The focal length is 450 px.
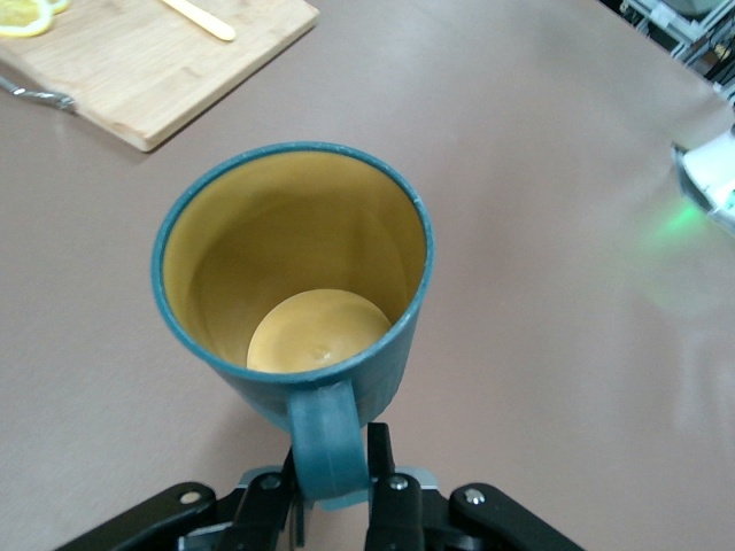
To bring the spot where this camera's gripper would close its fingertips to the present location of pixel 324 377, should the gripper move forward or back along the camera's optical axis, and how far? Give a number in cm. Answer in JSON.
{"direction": "back", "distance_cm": 5.2}

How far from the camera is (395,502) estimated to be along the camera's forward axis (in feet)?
0.355

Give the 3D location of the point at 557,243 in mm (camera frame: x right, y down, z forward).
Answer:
(221, -43, 527)

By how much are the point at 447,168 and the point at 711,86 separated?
1.229m

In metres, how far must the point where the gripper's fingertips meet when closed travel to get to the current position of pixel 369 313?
0.067

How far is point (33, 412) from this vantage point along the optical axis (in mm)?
241

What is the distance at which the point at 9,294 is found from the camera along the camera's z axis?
26.6cm

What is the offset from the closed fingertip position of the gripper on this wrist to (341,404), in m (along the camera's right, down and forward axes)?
(0.003, -0.030, -0.048)

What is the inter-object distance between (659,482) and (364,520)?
28.9cm

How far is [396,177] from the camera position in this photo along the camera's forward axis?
5.47 inches

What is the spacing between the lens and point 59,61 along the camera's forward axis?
357 millimetres

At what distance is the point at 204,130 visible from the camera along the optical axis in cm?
39.7

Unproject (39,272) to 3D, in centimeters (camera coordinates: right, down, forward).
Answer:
(-21.0, -0.5, 27.9)

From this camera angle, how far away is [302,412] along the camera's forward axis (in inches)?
4.53

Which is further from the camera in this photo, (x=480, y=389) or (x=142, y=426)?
(x=480, y=389)

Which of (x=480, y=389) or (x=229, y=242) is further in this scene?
(x=480, y=389)

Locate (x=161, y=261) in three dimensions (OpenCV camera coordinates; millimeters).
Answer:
(-58, -5, 123)

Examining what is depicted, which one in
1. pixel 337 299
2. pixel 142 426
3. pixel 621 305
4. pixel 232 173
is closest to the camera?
pixel 232 173

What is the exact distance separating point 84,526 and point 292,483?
177 mm

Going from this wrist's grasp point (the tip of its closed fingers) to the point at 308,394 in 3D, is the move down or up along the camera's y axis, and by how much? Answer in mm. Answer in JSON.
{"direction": "up", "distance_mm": 32}

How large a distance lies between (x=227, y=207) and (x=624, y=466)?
1.342 ft

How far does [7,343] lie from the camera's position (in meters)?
0.253

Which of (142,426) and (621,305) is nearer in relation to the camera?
(142,426)

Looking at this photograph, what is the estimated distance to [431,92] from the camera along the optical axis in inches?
23.53

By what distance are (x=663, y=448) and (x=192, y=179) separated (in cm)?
49.3

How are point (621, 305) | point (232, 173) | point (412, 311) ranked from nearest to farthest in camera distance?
1. point (412, 311)
2. point (232, 173)
3. point (621, 305)

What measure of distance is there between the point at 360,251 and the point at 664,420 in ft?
1.381
